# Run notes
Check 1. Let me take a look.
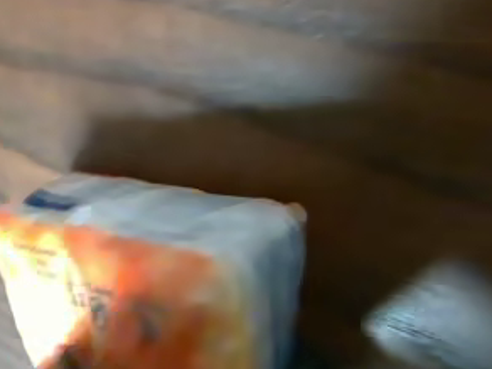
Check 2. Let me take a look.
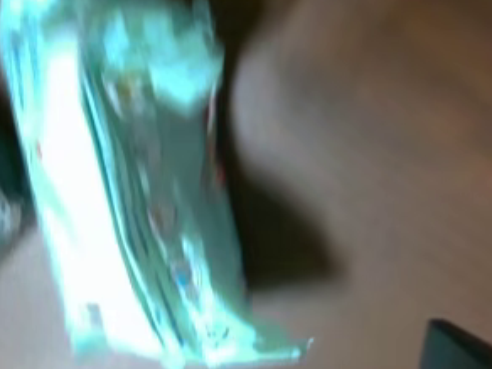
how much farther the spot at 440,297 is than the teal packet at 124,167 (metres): 0.037
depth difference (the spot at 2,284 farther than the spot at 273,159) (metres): 0.044
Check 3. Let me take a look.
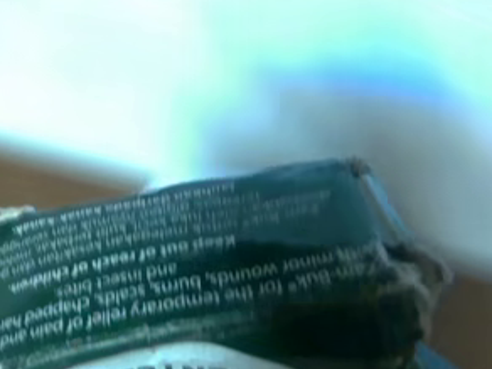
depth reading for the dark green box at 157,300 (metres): 0.058
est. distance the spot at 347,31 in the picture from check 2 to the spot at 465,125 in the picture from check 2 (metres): 0.038
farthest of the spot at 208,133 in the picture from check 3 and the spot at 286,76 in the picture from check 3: spot at 208,133 in the picture from check 3
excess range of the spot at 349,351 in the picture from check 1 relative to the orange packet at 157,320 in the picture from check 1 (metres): 0.020
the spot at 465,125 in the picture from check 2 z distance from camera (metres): 0.145
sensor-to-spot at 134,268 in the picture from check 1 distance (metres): 0.072
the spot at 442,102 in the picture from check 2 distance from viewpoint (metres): 0.144
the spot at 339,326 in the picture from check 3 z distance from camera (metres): 0.059
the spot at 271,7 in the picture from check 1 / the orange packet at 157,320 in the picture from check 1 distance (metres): 0.047
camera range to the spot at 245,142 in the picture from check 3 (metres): 0.281
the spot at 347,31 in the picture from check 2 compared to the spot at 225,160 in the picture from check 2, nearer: spot at 347,31 in the picture from check 2
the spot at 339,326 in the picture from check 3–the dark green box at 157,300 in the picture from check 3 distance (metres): 0.019
